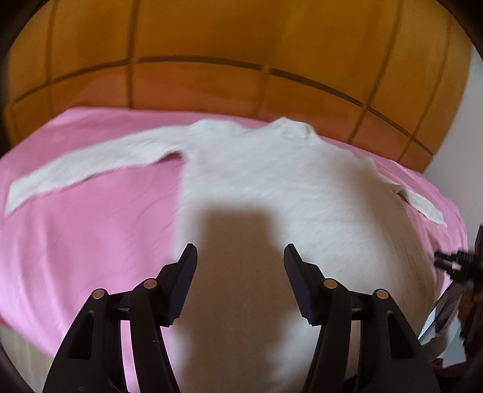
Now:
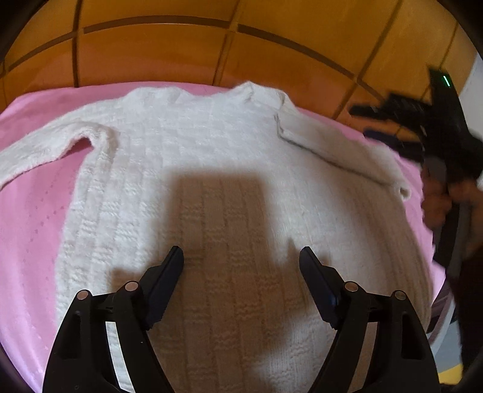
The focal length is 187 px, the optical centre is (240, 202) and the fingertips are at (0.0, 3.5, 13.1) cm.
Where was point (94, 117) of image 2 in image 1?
[175, 139]
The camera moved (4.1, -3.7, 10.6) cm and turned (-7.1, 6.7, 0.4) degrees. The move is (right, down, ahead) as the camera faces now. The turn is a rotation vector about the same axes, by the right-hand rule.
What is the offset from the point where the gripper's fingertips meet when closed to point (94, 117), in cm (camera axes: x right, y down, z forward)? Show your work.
Same point in image 1: (175, 139)
Lens distortion: too large to triangulate
Depth ≈ 18.3 cm
Right of the camera ≈ -20.8 cm
Down from the camera ≈ -12.0 cm
Offset = (right, down, depth) − fingertips = (-20.8, -12.0, 18.3) − (0.0, 3.5, 13.1) = (-20.8, -15.5, 5.2) cm
Between the fingers? no
